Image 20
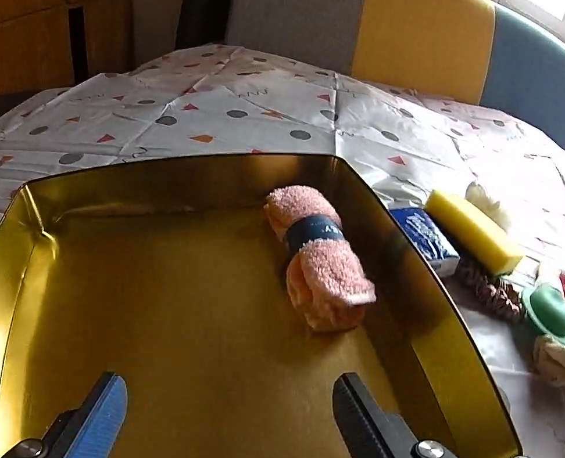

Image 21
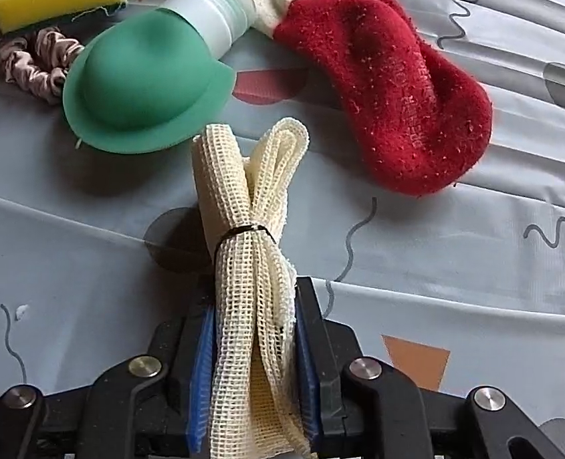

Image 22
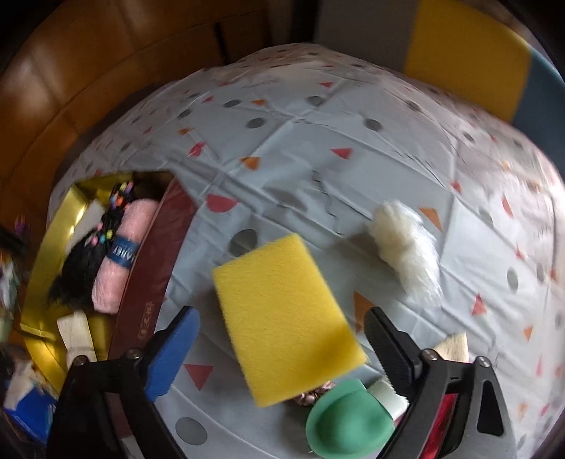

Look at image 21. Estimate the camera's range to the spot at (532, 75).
Around 16.6 cm
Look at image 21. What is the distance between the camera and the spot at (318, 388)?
Around 7.7 cm
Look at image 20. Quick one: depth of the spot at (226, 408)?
Around 17.6 cm
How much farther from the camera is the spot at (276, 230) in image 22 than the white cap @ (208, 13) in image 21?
5.4 cm
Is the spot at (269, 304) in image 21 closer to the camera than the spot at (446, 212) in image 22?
Yep
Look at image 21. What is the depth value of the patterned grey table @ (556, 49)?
Around 17.0 cm
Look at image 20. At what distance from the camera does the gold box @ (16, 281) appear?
Around 20.7 cm
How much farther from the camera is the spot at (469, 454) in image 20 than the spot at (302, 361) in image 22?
4.5 cm
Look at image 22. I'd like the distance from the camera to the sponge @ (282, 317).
Around 12.6 cm
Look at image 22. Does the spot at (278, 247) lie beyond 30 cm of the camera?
Nope
